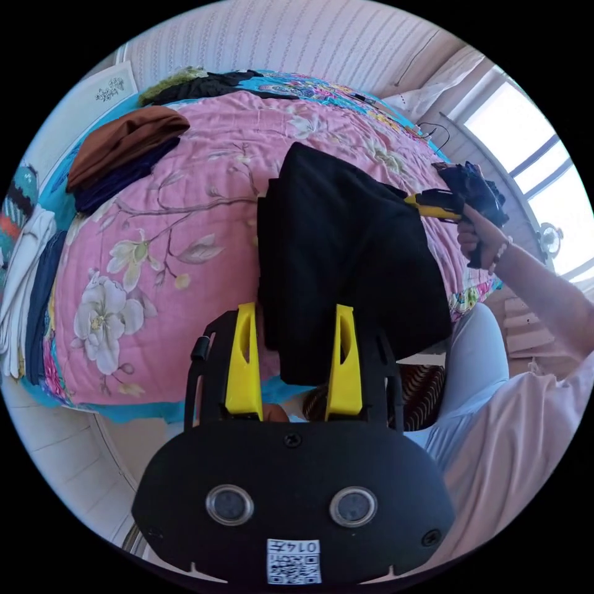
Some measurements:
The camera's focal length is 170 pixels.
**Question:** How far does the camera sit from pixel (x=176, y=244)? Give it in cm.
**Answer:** 17.8 centimeters.

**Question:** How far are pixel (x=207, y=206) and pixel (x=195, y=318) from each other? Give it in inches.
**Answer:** Roughly 6.0 inches.

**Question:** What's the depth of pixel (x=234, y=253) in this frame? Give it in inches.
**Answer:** 7.7 inches or so.

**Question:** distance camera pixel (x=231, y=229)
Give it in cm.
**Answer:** It's about 20.1 centimeters away.

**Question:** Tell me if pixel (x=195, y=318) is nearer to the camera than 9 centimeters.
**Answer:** no

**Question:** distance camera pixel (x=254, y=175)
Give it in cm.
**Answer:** Roughly 22.6 centimeters from the viewpoint.

